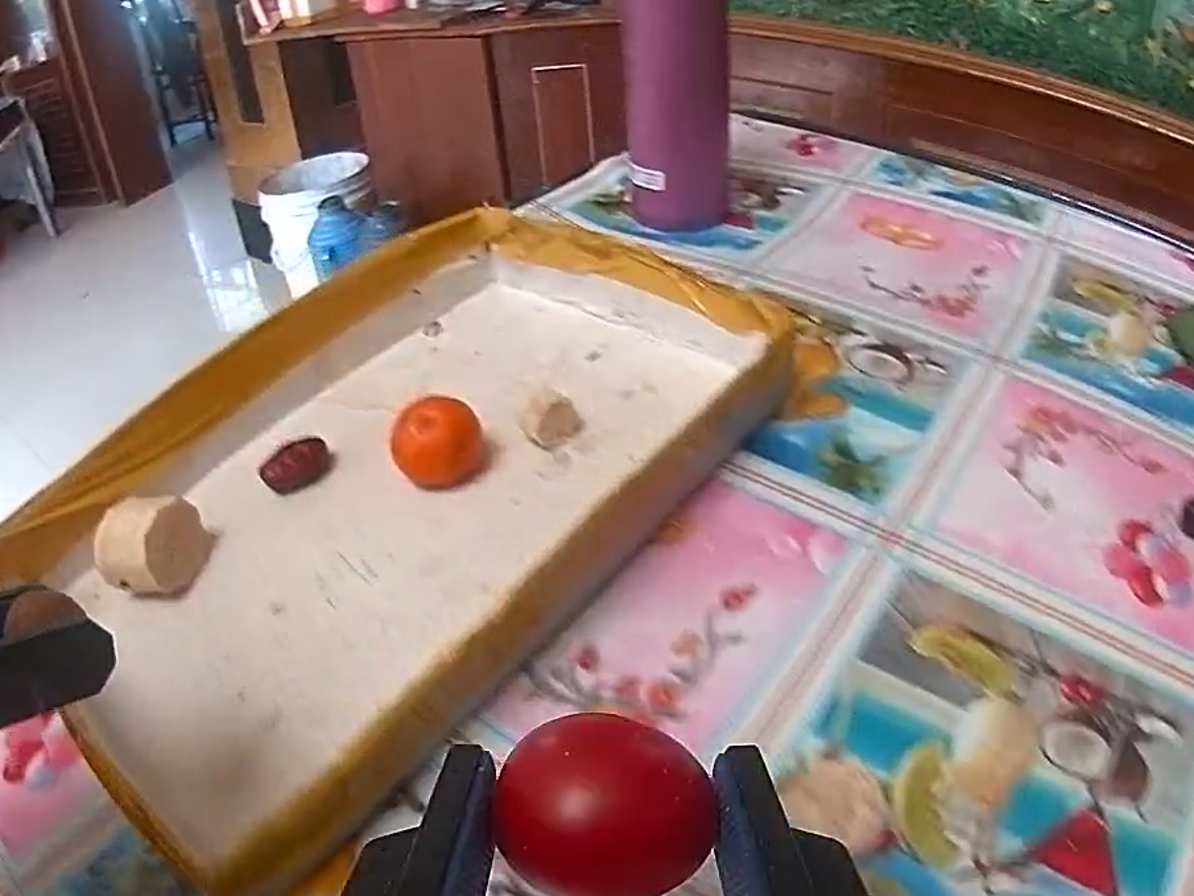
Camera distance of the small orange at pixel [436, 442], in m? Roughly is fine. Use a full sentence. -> From where the picture was taken, the small orange at pixel [436, 442] is about 0.30 meters away.
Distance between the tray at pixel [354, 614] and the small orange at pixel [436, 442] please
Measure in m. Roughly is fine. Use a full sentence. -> The distance separating the tray at pixel [354, 614] and the small orange at pixel [436, 442] is roughly 0.07 meters.
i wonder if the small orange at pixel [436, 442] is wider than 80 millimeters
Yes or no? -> No
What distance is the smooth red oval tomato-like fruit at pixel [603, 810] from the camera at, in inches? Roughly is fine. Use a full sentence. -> The depth of the smooth red oval tomato-like fruit at pixel [603, 810] is 4 inches.
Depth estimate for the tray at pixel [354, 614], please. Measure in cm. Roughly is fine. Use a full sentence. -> From where the picture was taken, the tray at pixel [354, 614] is about 27 centimeters away.
